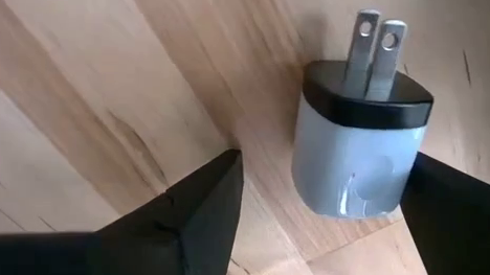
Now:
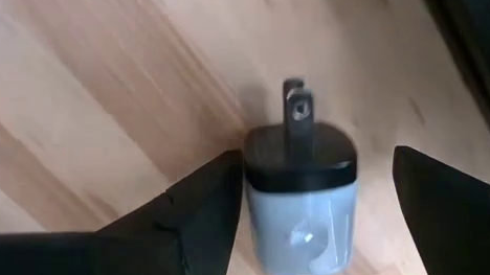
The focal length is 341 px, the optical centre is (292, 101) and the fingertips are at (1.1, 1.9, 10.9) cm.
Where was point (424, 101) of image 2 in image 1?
[475, 62]
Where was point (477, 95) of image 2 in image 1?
out of view
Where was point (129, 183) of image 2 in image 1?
[158, 106]
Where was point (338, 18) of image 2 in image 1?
out of view
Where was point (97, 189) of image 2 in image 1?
[121, 111]
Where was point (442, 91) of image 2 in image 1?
out of view
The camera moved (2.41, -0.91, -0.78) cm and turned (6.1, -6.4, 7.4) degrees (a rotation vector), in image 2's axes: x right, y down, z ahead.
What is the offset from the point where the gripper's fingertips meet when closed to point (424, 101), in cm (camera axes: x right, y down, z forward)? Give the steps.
Same point in image 1: (475, 62)
Lens distortion: small
With the camera's turn undone = (475, 62) rotated by (-6.1, 6.4, -7.4) degrees = (520, 70)
Disparity in x = 520 − 424 = 96 px
Pixels from centre = 520 − 292 = 228 px
Depth = (focal length × move right − pixels from centre × move ahead) / disparity = (341 × 2.41 − 228 × (-0.78)) / 96 = (821.81 − (-177.84)) / 96 = 999.65 / 96 = 10.4 cm
Right of the camera = (x − centre x) × depth / focal length = (424 − 292) × 10.4 / 341 = 4.0 cm
Down from the camera = (y − centre y) × depth / focal length = (101 − 101) × 10.4 / 341 = 0.0 cm
From the fingertips = (right, down, depth) − fingertips = (4.0, 0.0, 10.4) − (1.1, 1.9, 10.9) = (2.9, -1.9, -0.5) cm
If I closed now, would that point be between the fingertips? no
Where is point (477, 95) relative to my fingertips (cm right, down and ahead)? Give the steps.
Same point in image 1: out of view, so can't triangulate
Depth ≈ 10.1 cm
Right of the camera = (x − centre x) × depth / focal length = (477 − 292) × 10.1 / 341 = 5.5 cm
Down from the camera = (y − centre y) × depth / focal length = (95 − 101) × 10.1 / 341 = -0.2 cm
From the fingertips = (right, down, depth) − fingertips = (5.5, -0.2, 10.1) − (1.1, 1.9, 10.9) = (4.4, -2.1, -0.8) cm
If I closed now, would that point be between the fingertips? no
